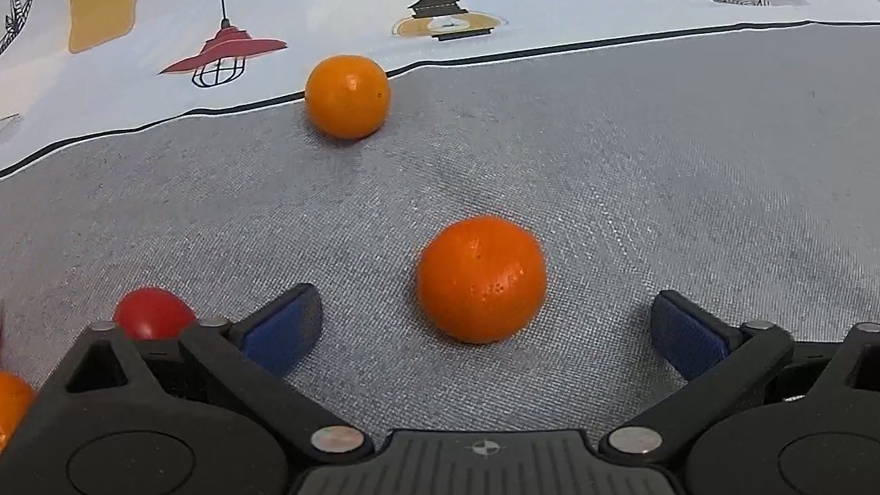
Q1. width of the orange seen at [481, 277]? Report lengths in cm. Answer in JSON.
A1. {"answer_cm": 3.5}

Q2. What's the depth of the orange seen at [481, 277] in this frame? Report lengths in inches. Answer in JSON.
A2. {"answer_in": 5.0}

